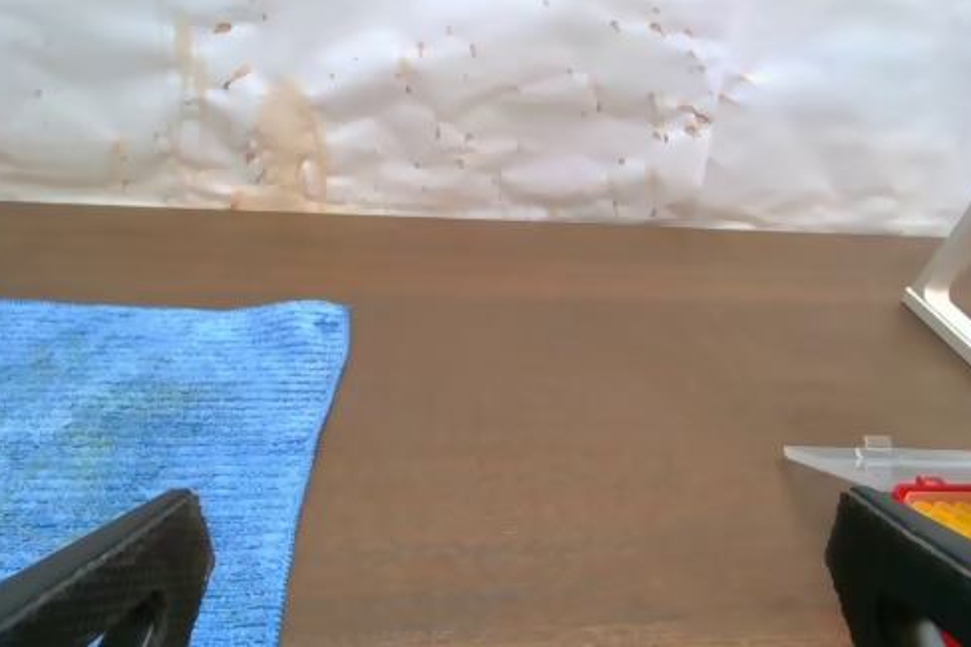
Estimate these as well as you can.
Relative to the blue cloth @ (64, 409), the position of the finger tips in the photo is lower.
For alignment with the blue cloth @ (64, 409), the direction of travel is left.
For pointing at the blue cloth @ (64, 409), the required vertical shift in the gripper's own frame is down.
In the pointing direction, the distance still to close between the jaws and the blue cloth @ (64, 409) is 18.6 centimeters.
